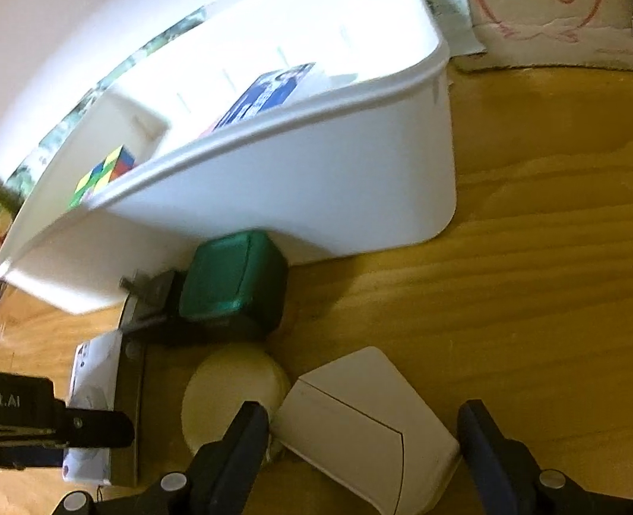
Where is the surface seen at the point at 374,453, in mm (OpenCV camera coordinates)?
(16, 55, 92)

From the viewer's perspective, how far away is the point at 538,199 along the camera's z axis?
0.149 m

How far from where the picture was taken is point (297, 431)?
0.107 meters

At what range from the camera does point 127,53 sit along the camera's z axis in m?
0.298

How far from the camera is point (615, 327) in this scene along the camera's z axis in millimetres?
104

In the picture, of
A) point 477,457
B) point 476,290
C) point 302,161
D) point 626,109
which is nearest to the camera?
point 477,457

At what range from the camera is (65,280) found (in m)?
0.196

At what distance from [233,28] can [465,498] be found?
366 mm

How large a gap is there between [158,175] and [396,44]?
0.253 m

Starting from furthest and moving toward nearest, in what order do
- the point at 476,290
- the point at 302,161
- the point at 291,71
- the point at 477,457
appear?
the point at 291,71, the point at 476,290, the point at 302,161, the point at 477,457

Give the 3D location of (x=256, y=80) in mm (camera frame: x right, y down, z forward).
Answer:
(-48, -136, 256)

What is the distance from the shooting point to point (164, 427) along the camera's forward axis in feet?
0.530

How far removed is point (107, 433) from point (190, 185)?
0.388 ft

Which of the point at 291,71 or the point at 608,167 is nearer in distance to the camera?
the point at 608,167

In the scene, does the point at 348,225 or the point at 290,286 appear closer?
the point at 348,225

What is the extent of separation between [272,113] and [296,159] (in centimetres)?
2.0

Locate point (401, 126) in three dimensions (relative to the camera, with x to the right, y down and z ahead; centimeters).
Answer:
(2.3, -3.9, 10.0)

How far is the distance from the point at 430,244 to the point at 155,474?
17.5 cm

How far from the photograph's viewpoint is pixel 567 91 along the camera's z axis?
0.601 ft

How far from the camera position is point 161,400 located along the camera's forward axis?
0.172 m

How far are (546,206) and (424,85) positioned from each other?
0.098 meters

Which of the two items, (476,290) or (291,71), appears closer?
(476,290)

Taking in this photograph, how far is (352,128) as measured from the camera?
0.336ft
